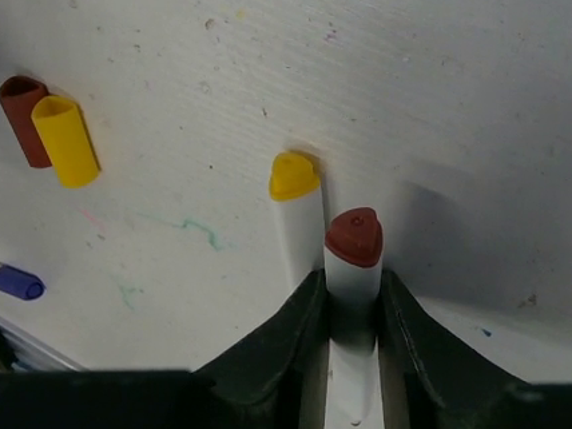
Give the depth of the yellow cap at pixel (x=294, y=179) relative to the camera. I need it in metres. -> 0.130 metres.
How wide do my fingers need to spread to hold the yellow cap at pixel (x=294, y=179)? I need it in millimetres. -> 11 millimetres.
